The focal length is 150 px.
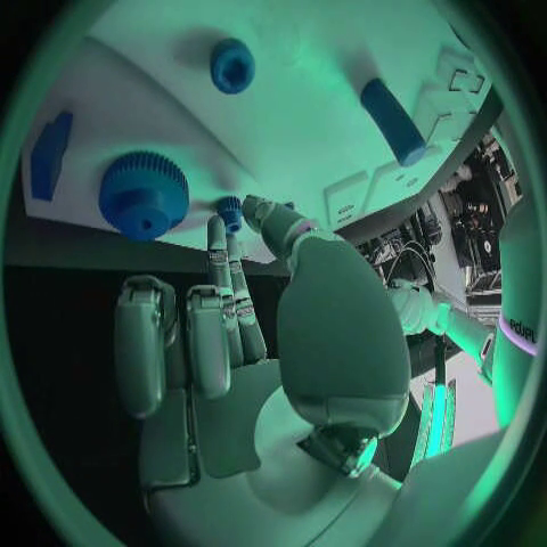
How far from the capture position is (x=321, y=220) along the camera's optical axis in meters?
0.227

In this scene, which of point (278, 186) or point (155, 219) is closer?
point (155, 219)

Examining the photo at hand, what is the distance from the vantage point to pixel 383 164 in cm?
12.7

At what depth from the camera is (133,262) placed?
0.161 m

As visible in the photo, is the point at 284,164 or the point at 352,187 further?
the point at 352,187

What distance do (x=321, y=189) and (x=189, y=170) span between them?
13.1 centimetres

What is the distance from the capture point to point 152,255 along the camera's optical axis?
0.558 ft

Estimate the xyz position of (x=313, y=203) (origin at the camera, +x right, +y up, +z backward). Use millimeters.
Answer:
(54, 67, -175)

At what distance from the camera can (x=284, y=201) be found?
0.153 m

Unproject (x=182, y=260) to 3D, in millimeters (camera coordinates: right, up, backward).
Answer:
(-134, 15, -218)

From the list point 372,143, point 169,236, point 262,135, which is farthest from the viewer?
point 169,236

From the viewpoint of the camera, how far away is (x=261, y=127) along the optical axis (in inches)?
2.74

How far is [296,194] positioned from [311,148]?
5.5 cm

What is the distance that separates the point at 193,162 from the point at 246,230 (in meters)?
0.106

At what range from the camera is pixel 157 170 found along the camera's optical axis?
0.062m

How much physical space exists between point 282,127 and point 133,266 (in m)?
0.227

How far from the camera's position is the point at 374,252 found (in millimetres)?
1300

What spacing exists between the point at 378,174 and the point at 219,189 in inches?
6.78

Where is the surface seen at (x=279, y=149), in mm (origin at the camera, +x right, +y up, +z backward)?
(7, 64, -88)

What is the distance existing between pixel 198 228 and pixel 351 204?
0.195 m

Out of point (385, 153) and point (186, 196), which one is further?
point (385, 153)

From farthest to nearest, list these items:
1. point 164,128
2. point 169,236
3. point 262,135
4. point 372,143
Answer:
point 169,236 → point 372,143 → point 262,135 → point 164,128

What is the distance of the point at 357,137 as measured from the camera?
9.0 cm
